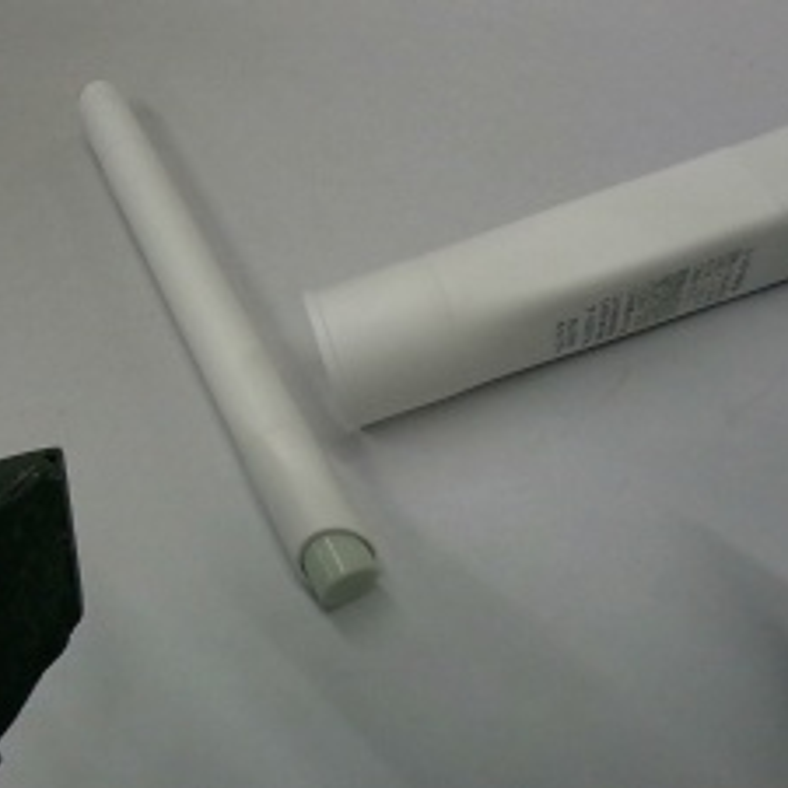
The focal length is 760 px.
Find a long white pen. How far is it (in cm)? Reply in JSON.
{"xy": [320, 534], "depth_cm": 11.5}
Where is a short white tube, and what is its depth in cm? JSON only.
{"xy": [698, 236], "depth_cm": 12.0}
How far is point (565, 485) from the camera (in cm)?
12.3
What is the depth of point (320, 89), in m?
0.186
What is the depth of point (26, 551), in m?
0.077
